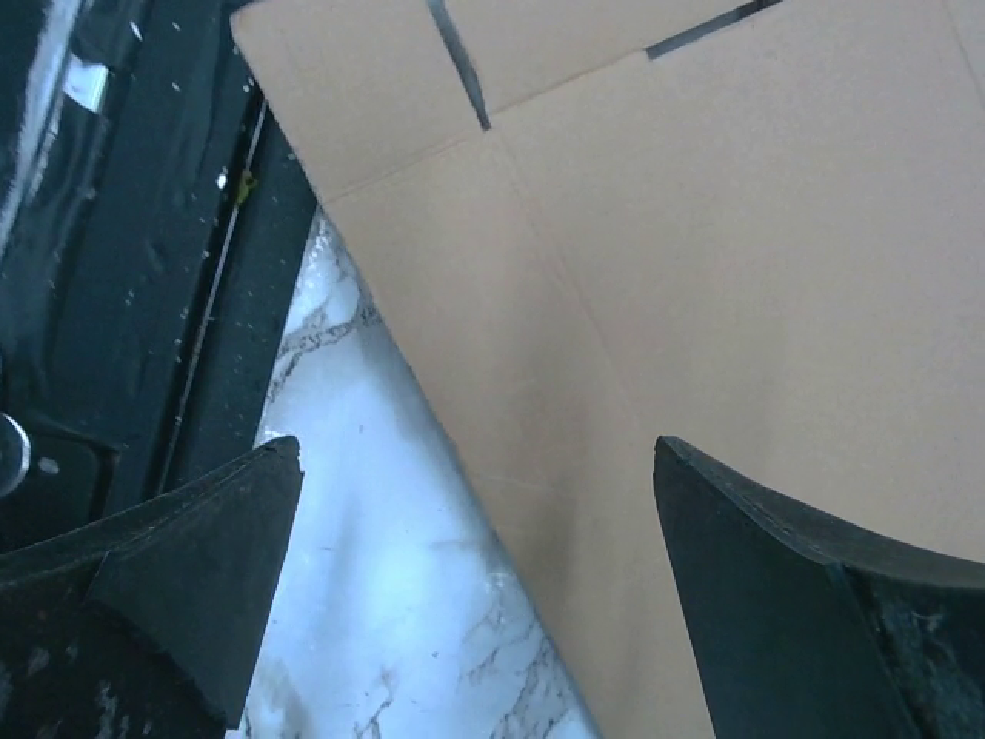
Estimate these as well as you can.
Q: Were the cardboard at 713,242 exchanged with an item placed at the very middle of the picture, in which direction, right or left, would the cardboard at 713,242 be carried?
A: left
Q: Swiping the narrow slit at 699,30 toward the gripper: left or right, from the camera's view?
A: left
